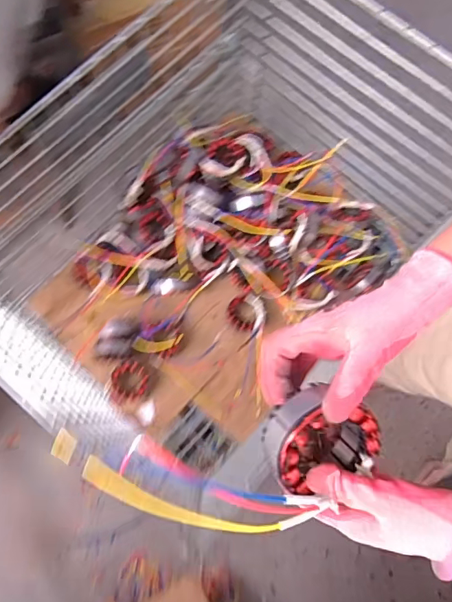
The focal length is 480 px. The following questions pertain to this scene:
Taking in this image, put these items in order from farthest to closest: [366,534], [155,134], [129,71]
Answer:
[155,134], [129,71], [366,534]

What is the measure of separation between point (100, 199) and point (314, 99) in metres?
0.50

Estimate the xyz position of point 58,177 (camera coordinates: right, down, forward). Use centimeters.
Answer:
(-31.3, -23.0, 87.7)

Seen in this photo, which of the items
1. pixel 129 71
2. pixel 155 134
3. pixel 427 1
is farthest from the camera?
pixel 427 1

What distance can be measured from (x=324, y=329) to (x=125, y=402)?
0.76m

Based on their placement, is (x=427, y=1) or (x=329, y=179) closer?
(x=329, y=179)

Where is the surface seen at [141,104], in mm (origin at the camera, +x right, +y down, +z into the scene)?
(-164, -380, 916)

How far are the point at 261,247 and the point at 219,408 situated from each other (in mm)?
370

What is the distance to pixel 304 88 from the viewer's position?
98.8 centimetres

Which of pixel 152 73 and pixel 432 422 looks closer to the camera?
pixel 152 73

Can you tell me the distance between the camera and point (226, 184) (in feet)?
3.69

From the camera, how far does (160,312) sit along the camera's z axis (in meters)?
1.13

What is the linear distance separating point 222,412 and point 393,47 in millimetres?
757

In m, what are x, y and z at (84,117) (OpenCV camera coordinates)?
(-0.239, -0.311, 0.795)

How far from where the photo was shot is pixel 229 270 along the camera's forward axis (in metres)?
1.09

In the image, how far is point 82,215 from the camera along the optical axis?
1.05 meters

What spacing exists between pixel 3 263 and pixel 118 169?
1.005ft

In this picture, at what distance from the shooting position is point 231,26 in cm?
95.1

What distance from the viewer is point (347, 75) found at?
2.904 feet

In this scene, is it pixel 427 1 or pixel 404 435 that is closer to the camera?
pixel 404 435

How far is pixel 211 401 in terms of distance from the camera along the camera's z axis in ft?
3.55

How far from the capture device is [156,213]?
41.67 inches

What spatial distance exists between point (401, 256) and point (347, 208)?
166 millimetres
